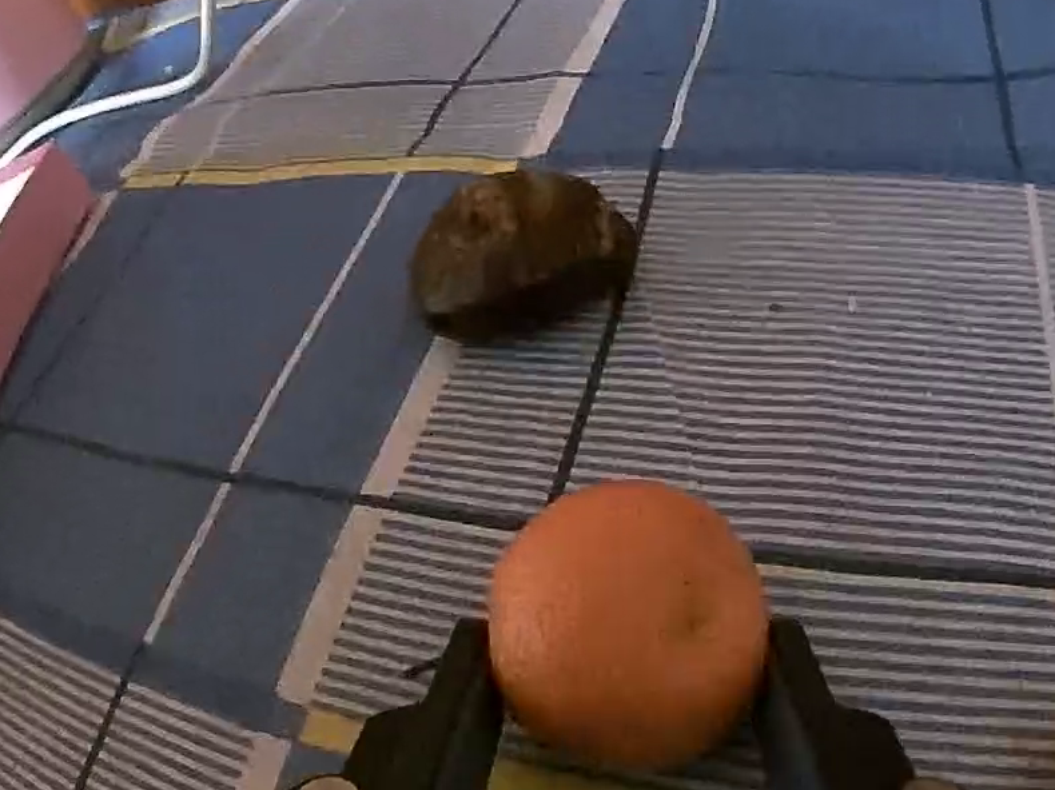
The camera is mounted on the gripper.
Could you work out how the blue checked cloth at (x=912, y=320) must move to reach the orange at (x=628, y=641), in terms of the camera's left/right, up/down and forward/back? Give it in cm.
left by 5.9 cm, down by 4.8 cm, back by 6.5 cm
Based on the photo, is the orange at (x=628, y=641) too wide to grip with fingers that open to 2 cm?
yep
